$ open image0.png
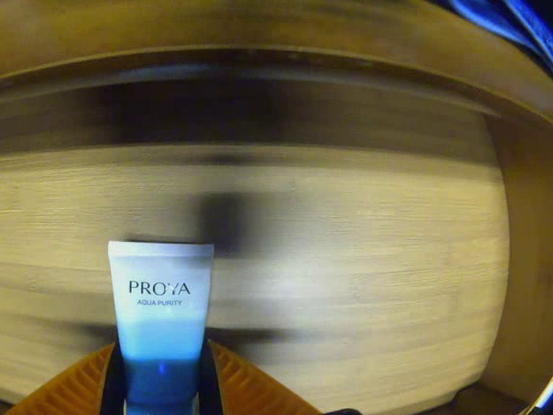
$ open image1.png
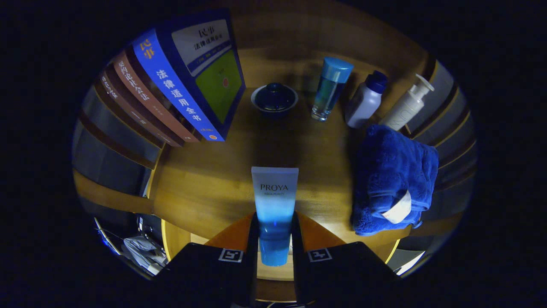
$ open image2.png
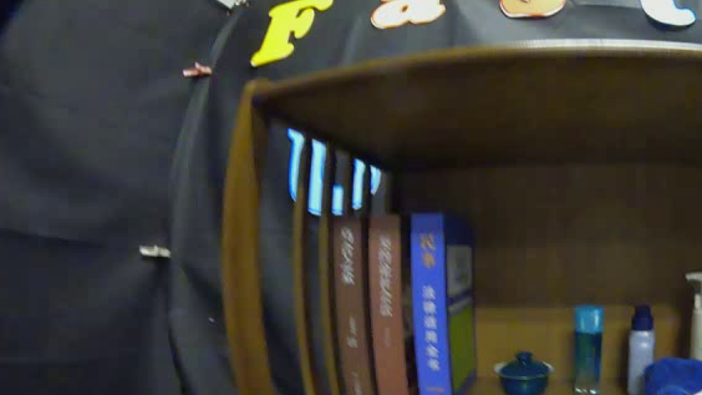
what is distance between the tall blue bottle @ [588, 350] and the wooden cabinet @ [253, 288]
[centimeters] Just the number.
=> 40.0
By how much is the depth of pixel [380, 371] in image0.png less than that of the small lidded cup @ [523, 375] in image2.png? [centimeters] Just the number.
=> 23.7
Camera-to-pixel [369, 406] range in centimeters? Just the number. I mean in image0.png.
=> 18.8
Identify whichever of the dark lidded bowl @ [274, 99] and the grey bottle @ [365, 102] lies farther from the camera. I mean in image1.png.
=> dark lidded bowl
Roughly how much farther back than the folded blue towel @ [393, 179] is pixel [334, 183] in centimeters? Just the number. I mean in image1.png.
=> 8.9
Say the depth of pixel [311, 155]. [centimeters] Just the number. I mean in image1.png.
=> 24.9
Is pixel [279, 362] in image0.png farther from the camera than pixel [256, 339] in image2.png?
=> No
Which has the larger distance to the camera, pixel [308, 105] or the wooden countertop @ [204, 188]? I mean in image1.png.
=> pixel [308, 105]
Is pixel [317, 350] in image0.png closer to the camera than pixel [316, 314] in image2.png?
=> Yes
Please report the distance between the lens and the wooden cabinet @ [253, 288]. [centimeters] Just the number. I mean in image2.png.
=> 36.4
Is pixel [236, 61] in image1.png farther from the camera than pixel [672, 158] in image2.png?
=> No
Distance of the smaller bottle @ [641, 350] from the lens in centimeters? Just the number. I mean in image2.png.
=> 36.2
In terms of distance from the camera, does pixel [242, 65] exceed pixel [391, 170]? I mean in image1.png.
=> Yes
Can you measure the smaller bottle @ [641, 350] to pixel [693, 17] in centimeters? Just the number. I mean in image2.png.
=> 119.7
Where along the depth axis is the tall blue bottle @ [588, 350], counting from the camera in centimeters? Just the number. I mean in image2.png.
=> 40.5
